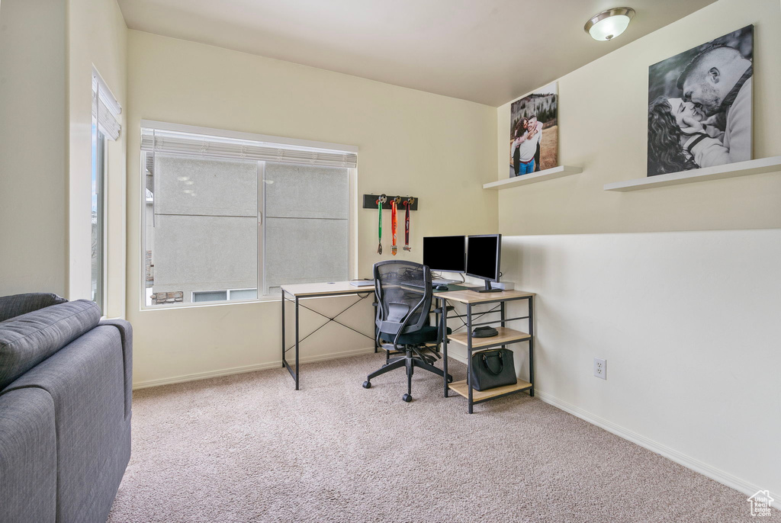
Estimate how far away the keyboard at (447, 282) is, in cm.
353.5
